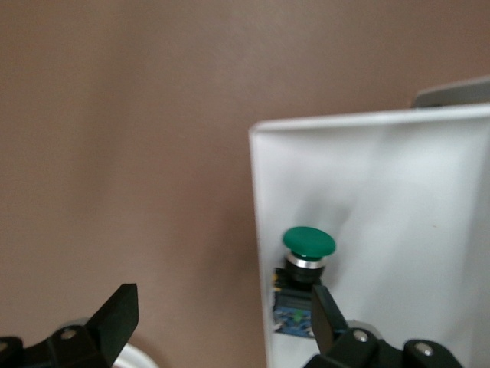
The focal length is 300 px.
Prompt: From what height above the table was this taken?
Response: ~29.6cm

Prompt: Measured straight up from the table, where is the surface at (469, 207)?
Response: ~8.9cm

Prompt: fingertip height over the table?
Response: ~15.3cm

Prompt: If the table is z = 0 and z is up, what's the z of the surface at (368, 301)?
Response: ~8.4cm

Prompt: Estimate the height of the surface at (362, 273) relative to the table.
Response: ~8.4cm

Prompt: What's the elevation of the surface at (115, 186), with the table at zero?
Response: ~0.0cm

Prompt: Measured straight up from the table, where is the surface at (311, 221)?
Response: ~8.2cm

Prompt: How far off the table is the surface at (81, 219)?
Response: ~0.0cm

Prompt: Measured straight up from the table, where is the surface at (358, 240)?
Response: ~8.4cm

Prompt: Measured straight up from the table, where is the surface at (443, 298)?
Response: ~8.9cm

